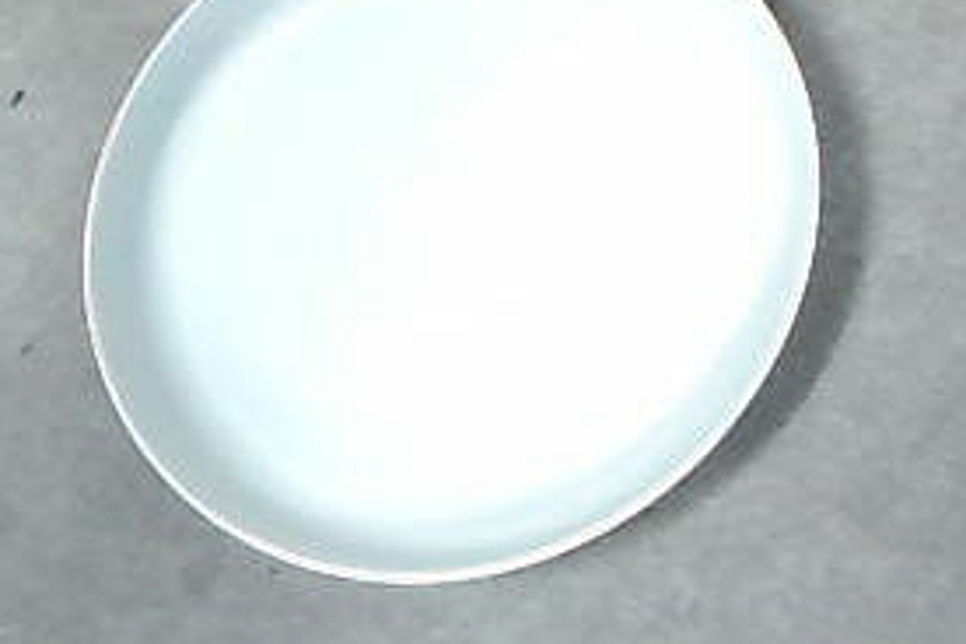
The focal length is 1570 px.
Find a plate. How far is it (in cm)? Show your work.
Position in the image: (449, 218)
Edge pixels: (82, 225), (820, 225)
Apparent span = 820 - 82 = 738 px
Physical span ≈ 18.7 cm
Depth = focal length × physical span / apparent span = 1570 × 18.7 / 738 = 39.8 cm
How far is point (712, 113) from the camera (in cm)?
38.6
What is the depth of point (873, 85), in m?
0.383
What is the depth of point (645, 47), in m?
0.400
